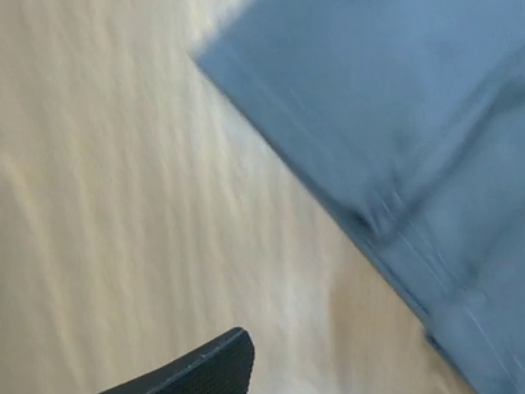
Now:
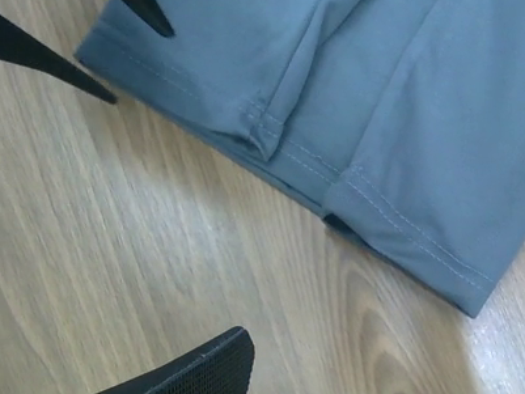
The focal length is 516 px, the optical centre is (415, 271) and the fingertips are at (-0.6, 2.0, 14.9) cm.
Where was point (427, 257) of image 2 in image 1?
out of view
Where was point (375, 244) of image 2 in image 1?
[477, 385]
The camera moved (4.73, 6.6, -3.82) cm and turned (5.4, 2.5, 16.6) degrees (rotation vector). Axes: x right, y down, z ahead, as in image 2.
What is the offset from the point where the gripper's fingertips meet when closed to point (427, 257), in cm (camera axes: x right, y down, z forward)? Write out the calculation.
In image 1: out of view, so can't triangulate
Depth ≈ 23.7 cm
Right of the camera = (x − centre x) × depth / focal length = (427 − 415) × 23.7 / 516 = 0.6 cm
Down from the camera = (y − centre y) × depth / focal length = (257 − 271) × 23.7 / 516 = -0.6 cm
Offset = (right, down, depth) − fingertips = (0.6, -0.6, 23.7) − (-0.6, 2.0, 14.9) = (1.2, -2.6, 8.8) cm
Is that point where the fingertips would close? no
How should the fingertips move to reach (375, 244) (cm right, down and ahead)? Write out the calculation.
In image 1: (477, 385)
Lens distortion: small
Corrected for the turn = (477, 385) rotated by (-5.4, -2.5, -16.6) degrees = (493, 416)
Parallax in y = 416 − 244 = 172 px
Pixels from centre = 416 − 271 = 145 px
Depth = (focal length × move down − pixels from centre × move ahead) / parallax = (516 × 6.6 − 145 × (-3.82)) / 172 = (3405.6 − (-553.9)) / 172 = 3959.5 / 172 = 23.0 cm
Right of the camera = (x − centre x) × depth / focal length = (375 − 415) × 23.0 / 516 = -1.8 cm
Down from the camera = (y − centre y) × depth / focal length = (244 − 271) × 23.0 / 516 = -1.2 cm
Offset = (right, down, depth) − fingertips = (-1.8, -1.2, 23.0) − (-0.6, 2.0, 14.9) = (-1.2, -3.2, 8.1) cm
Is that point where the fingertips would close? no
